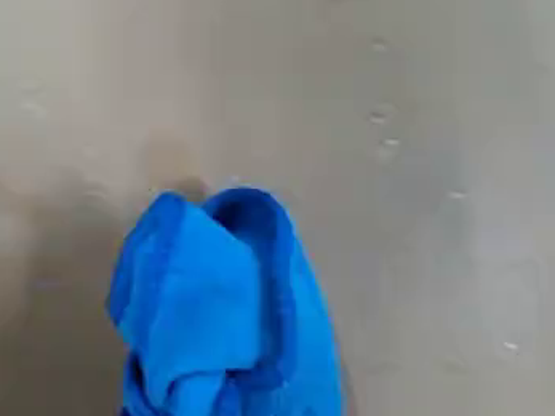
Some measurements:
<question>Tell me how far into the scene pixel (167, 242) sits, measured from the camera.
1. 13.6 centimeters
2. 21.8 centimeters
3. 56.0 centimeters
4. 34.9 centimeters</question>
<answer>1.</answer>
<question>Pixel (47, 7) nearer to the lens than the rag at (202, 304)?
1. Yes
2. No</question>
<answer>2.</answer>
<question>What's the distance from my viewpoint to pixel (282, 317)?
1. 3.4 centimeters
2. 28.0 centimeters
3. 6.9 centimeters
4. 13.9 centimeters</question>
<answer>4.</answer>
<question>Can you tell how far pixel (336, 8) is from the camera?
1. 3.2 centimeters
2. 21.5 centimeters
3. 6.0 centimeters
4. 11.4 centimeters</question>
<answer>2.</answer>
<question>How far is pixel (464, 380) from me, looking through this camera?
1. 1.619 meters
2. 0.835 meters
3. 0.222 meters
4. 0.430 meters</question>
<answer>3.</answer>
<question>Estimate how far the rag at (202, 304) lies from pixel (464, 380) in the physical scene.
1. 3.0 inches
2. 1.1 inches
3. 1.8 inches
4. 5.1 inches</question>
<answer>4.</answer>
